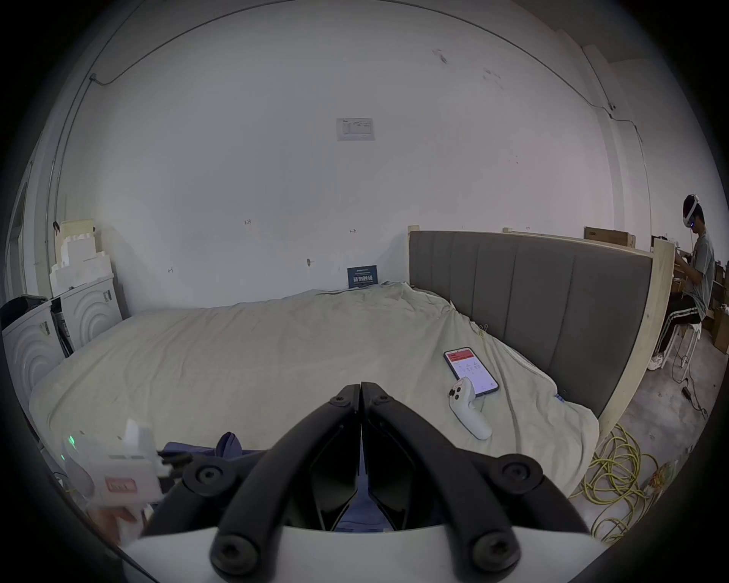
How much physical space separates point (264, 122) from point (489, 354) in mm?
1557

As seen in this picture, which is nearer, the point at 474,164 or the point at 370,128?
the point at 370,128

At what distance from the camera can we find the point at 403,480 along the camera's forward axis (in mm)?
60

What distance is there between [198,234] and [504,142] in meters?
2.271

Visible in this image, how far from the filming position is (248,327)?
2.517 feet

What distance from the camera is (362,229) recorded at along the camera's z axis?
122.3cm

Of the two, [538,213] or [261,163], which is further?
[538,213]

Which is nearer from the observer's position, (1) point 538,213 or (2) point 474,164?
(2) point 474,164

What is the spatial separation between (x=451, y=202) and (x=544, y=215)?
1.067 meters

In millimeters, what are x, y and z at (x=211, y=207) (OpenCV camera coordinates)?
(-925, -512, 1020)

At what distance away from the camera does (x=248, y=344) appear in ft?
2.105

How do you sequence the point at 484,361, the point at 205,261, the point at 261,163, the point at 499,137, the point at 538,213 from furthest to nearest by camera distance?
the point at 538,213 → the point at 499,137 → the point at 205,261 → the point at 261,163 → the point at 484,361

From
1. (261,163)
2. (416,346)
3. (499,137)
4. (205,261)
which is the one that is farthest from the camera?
(499,137)

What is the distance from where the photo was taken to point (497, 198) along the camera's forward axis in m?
1.311

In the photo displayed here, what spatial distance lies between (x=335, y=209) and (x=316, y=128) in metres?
0.527

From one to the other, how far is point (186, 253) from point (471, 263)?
5.030ft

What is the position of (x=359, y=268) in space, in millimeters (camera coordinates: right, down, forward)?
(-34, -143, 1277)

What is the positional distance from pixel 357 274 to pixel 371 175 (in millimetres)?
596

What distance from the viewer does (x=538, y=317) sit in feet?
1.202

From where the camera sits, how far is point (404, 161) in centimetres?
114.8

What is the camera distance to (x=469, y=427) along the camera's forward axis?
11.72 inches

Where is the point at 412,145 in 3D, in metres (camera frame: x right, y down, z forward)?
(0.295, -0.915, 1.125)

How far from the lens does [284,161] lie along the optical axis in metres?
1.038
